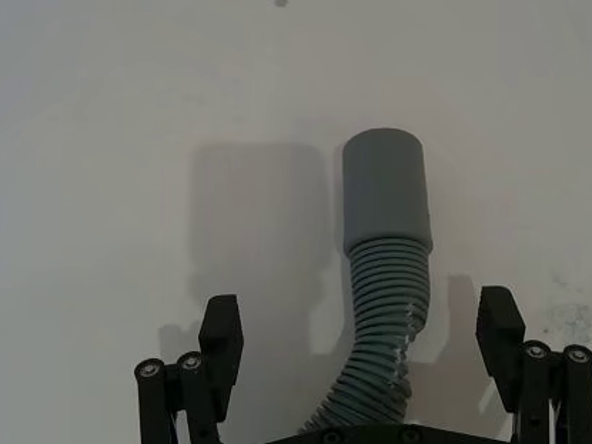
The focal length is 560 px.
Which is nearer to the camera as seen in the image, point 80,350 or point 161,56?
point 80,350

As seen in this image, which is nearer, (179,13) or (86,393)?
(86,393)

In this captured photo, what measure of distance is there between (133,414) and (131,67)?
0.489 feet

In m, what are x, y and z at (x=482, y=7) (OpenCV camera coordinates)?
(0.088, -0.101, 0.260)

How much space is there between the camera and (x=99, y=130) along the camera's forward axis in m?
0.246

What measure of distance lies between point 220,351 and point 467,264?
104 millimetres

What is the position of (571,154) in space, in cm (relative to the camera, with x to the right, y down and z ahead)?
(11.4, -2.8, 22.4)

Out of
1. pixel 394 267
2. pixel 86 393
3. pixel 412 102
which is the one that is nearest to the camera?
pixel 394 267

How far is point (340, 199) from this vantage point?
0.746 feet

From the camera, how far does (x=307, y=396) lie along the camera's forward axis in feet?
0.668

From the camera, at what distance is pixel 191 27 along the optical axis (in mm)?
263

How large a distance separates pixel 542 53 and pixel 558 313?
0.390 feet

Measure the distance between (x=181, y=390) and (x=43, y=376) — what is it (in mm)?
82

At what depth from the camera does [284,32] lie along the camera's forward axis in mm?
258

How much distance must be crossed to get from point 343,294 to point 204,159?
0.080m

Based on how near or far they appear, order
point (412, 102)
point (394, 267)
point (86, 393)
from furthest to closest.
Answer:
point (412, 102), point (86, 393), point (394, 267)

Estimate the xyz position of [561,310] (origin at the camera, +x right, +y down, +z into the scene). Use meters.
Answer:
(0.100, 0.033, 0.204)

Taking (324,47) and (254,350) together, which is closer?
(254,350)

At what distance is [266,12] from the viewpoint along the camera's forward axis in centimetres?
26.3

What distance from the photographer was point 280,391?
0.668 ft

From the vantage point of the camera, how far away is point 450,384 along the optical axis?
20.1 centimetres

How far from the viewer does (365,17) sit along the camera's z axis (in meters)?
0.260

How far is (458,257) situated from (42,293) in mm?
160
